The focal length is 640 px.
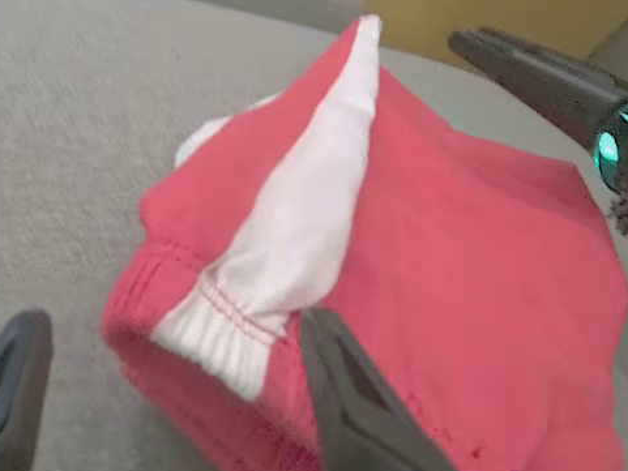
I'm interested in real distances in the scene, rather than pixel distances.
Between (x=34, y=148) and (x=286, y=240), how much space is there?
4.19 inches

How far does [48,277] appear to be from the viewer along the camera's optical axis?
0.540 ft

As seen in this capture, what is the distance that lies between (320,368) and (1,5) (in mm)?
229

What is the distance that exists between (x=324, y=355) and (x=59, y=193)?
0.126 meters

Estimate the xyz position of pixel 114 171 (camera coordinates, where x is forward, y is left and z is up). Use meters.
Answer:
(0.212, 0.068, 0.022)

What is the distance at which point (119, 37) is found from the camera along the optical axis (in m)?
0.286

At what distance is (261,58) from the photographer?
14.28 inches

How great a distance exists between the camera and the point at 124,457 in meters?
0.144

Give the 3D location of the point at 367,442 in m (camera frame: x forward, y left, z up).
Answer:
(0.084, -0.007, -0.027)

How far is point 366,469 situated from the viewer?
84 mm

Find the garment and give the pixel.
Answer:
(460,302)

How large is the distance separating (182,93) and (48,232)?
0.123 meters

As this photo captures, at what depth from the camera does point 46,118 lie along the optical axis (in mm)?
212

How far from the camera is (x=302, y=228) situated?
143 millimetres

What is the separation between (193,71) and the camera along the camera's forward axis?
30.4cm
